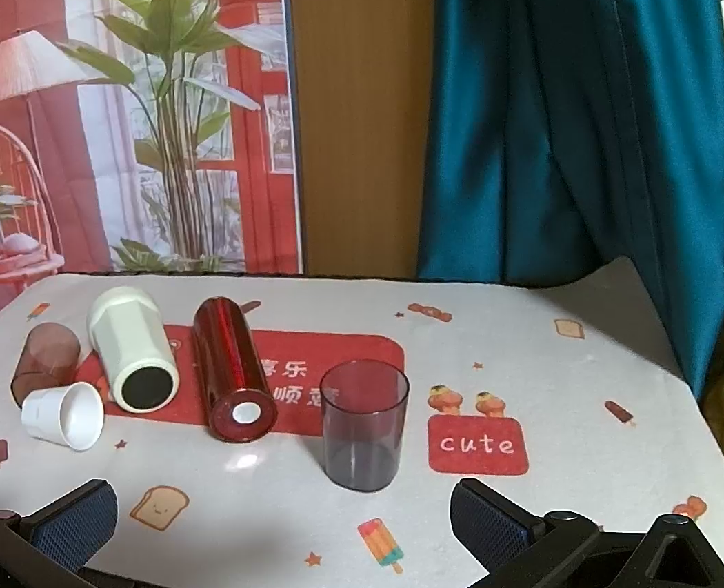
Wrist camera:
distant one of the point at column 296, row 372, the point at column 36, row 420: the point at column 296, row 372
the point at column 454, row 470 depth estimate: 42.9 cm
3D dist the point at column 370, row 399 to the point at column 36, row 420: 31.4 cm
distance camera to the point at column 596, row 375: 55.2 cm
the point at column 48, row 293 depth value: 73.1 cm
